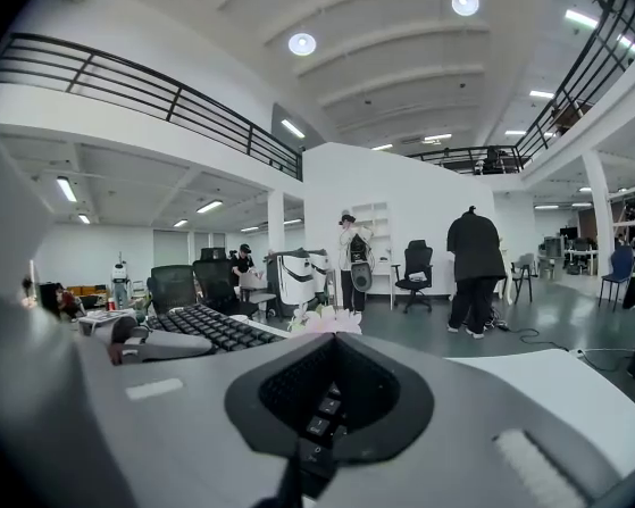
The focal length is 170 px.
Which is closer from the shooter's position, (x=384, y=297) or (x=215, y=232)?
(x=384, y=297)

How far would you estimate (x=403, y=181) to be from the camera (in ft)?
8.924

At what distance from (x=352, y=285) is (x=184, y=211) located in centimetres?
516.8

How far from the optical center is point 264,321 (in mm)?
2551

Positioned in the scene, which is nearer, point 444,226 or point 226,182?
point 444,226

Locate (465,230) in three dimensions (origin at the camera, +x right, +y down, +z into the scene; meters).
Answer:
(1.530, -0.243, 1.404)

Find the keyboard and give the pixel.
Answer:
(209, 327)

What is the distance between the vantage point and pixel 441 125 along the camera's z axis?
433.0cm

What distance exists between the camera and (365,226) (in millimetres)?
3054

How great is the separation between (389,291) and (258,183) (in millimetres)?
3089

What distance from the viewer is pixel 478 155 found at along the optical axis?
9.138 ft

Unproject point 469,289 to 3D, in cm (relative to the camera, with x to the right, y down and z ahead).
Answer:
(158.4, 38.9, 138.9)

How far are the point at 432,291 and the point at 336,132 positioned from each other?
20.026ft

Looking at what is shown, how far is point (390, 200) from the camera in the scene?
2858mm

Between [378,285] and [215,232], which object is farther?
[215,232]

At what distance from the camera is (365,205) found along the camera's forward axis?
3040 mm

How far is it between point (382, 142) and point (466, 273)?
652.9cm

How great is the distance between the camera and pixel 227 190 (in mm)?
3622
